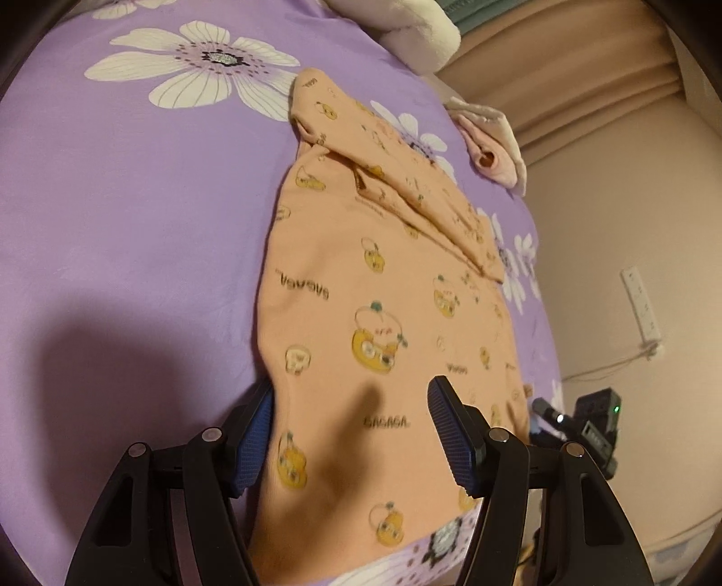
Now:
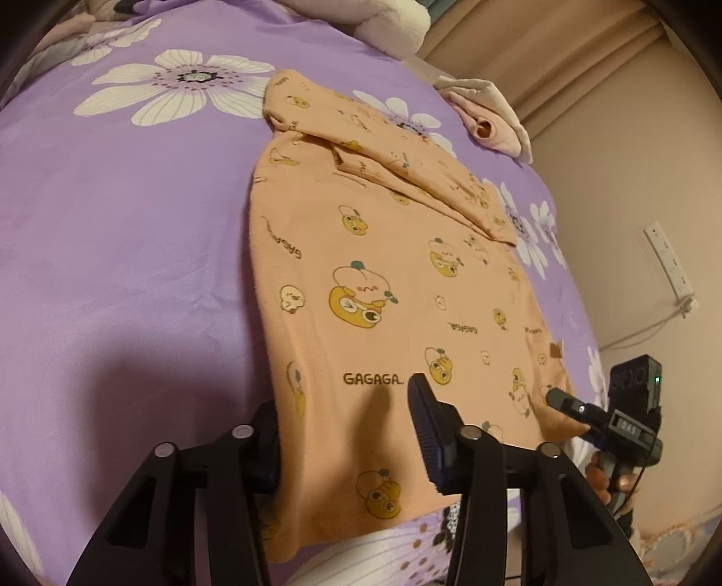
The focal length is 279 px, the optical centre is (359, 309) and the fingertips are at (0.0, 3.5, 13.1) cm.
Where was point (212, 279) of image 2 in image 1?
[242, 317]
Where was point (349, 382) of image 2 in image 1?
[367, 425]
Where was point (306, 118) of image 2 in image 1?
[333, 132]
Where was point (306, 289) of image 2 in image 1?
[331, 335]
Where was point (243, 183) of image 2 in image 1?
[270, 199]
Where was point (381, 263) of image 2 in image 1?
[395, 303]
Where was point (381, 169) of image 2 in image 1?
[398, 198]
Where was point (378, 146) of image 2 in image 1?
[396, 172]
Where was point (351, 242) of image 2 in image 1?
[371, 280]
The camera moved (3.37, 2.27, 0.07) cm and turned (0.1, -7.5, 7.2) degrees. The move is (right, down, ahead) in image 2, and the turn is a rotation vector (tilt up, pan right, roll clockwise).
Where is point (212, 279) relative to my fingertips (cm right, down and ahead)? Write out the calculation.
Same point in image 1: (242, 317)
Lens distortion: too large to triangulate
Estimated depth ≈ 11.6 cm
Right of the camera ≈ -6.8 cm
Down from the camera ≈ -1.4 cm
Offset = (right, down, depth) − fingertips = (-6.8, -1.4, 11.6) − (0.0, 3.5, 13.1) = (-6.8, -4.9, -1.5) cm
Between the fingers? no
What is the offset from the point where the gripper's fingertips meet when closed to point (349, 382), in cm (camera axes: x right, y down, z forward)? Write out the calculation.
Same point in image 1: (367, 425)
Lens distortion: small
With the camera's turn undone = (367, 425) rotated by (-0.1, 7.5, -7.2) degrees = (419, 423)
Disparity in x = 419 − 349 = 70 px
Pixels from centre = 419 − 359 = 60 px
Depth = (focal length × move right − pixels from centre × move ahead) / disparity = (279 × 3.37 − 60 × 0.07) / 70 = (940.23 − 4.2) / 70 = 936.03 / 70 = 13.4 cm
Right of the camera = (x − centre x) × depth / focal length = (349 − 359) × 13.4 / 279 = -0.5 cm
Down from the camera = (y − centre y) × depth / focal length = (382 − 309) × 13.4 / 279 = 3.5 cm
Offset = (right, down, depth) − fingertips = (-0.5, 3.5, 13.4) − (0.0, 3.5, 13.1) = (-0.5, 0.0, 0.3) cm
Between the fingers? yes
